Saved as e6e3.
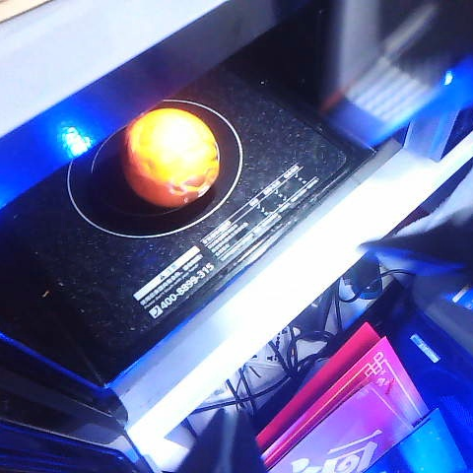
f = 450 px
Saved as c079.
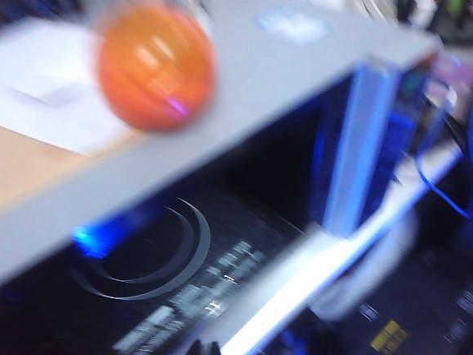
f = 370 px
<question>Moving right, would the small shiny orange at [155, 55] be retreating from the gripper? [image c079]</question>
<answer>no</answer>
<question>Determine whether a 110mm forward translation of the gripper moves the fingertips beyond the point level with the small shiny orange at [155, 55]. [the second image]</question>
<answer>no</answer>
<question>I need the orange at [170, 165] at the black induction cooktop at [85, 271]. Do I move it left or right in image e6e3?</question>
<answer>left</answer>
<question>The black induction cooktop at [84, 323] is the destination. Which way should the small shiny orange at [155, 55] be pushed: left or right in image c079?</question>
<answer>left</answer>
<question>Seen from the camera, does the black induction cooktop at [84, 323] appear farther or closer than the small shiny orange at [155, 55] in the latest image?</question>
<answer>farther</answer>
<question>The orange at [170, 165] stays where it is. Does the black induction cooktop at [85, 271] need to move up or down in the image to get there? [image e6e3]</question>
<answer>up</answer>
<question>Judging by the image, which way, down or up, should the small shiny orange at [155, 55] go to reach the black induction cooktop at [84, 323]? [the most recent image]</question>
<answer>down</answer>
